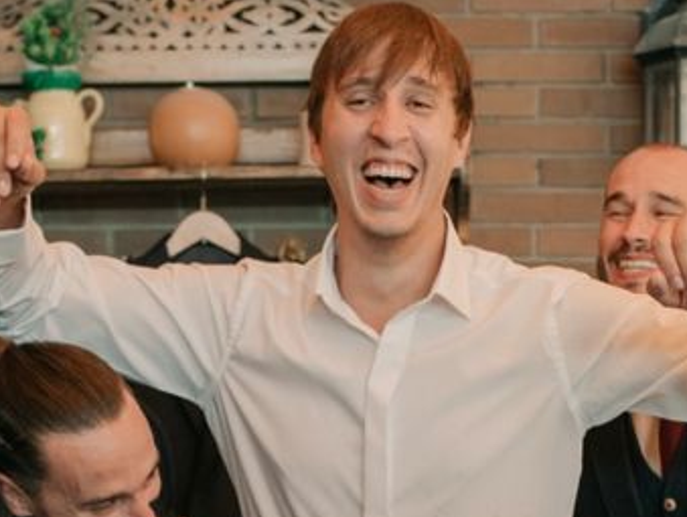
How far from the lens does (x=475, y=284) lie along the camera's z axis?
1334mm

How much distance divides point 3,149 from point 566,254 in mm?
1589

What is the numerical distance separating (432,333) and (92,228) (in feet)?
4.14

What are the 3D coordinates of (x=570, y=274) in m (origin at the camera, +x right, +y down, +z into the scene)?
(0.27, 0.02, 1.34)

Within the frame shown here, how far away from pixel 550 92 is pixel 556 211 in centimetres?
26

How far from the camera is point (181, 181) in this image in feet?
7.09

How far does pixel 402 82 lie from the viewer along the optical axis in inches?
49.5

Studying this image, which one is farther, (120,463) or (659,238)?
(120,463)

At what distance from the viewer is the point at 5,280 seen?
1.20 meters

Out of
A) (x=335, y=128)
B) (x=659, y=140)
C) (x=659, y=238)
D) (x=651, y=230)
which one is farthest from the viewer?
(x=659, y=140)

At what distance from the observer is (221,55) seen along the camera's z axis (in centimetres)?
227

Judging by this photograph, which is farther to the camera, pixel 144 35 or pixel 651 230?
pixel 144 35

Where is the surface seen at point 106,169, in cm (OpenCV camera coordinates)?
(-45, -17, 215)

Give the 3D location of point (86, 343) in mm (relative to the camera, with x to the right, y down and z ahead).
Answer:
(-300, 99, 1327)

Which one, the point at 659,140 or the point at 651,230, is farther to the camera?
the point at 659,140

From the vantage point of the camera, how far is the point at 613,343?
1265mm

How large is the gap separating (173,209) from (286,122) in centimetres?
30

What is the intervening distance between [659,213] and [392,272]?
52cm

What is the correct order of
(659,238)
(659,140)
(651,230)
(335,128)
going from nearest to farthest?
(659,238)
(335,128)
(651,230)
(659,140)

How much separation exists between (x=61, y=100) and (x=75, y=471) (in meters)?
0.97

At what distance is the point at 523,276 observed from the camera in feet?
4.40

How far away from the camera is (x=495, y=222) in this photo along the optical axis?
242 cm

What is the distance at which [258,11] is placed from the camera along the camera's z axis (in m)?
2.27
